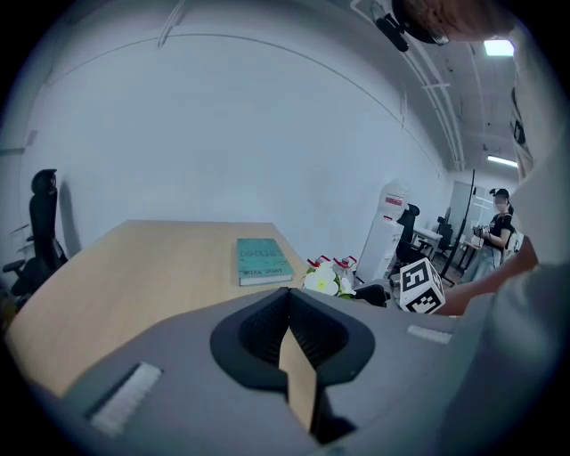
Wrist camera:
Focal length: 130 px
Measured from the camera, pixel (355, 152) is 1.030 meters away.
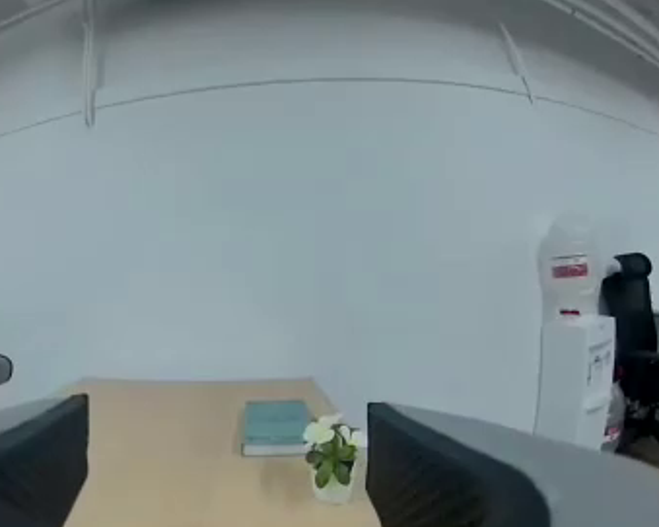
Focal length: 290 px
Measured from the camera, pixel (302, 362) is 1.179 meters away.
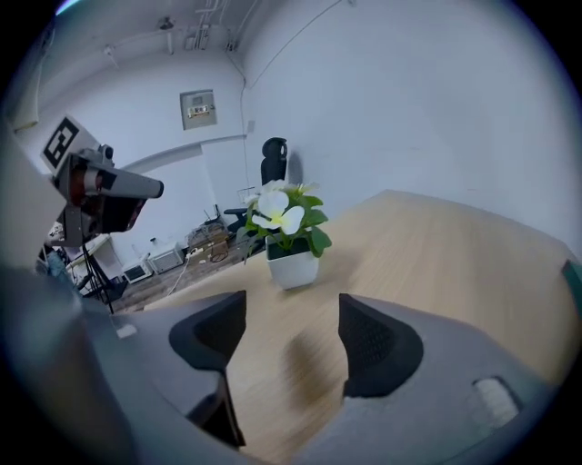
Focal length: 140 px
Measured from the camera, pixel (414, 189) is 0.544 meters away.
